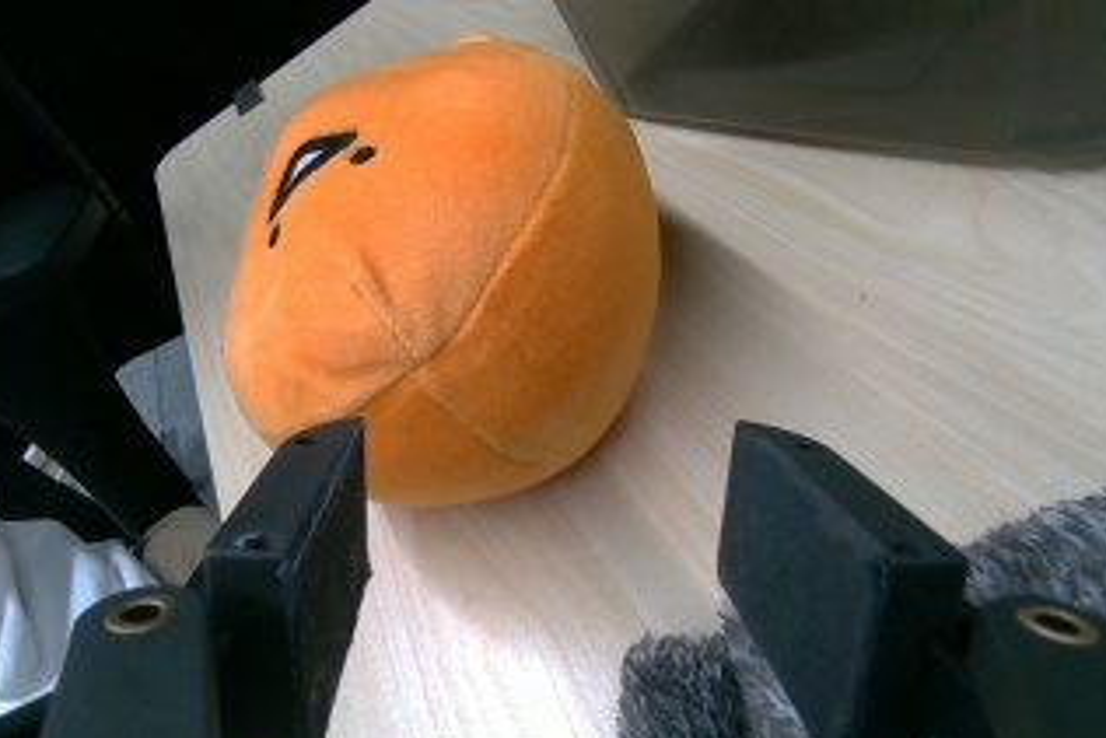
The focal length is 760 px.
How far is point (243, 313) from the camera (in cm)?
17.5
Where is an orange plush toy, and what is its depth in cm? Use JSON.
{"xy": [449, 264], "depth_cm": 15.3}
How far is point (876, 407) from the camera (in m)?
0.186
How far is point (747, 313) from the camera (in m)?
0.221
